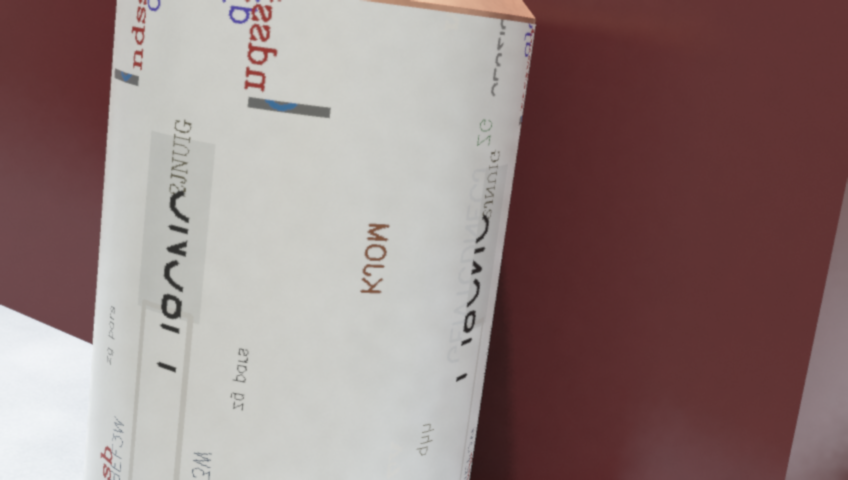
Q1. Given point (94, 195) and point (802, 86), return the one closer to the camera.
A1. Point (802, 86).

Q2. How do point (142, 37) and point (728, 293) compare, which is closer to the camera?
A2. Point (142, 37).

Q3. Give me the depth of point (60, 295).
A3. Approximately 322 millimetres.

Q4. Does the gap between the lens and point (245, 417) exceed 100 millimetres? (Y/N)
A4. Y.

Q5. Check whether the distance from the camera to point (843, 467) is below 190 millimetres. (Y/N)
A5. N.

